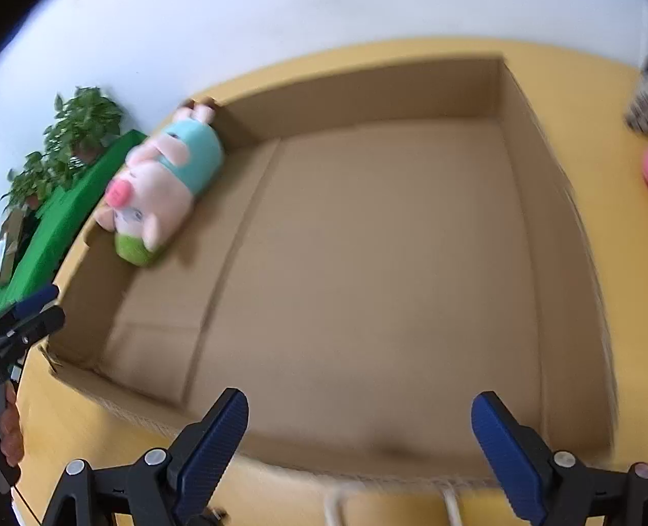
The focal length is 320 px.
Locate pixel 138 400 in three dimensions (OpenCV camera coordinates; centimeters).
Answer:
(-14.8, 9.9, 19.6)

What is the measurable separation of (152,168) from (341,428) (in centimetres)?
27.3

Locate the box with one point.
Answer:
[552,196]

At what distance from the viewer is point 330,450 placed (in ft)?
0.492

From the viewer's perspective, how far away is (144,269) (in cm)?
31.7

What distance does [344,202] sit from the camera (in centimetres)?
26.2

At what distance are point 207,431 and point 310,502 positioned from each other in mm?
111

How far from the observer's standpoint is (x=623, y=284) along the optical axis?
142mm

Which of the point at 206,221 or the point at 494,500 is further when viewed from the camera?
the point at 206,221

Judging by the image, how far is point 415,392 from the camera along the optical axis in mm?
157

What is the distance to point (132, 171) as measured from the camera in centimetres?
25.2

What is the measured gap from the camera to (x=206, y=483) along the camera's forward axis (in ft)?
0.218

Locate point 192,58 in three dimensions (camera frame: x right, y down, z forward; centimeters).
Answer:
(-41.2, -63.3, 75.1)

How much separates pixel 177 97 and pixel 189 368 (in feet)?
3.342

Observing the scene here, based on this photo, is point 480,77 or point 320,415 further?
point 480,77

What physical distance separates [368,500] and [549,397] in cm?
11.4

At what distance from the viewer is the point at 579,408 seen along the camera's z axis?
0.088 meters

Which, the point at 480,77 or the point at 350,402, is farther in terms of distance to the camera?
the point at 480,77
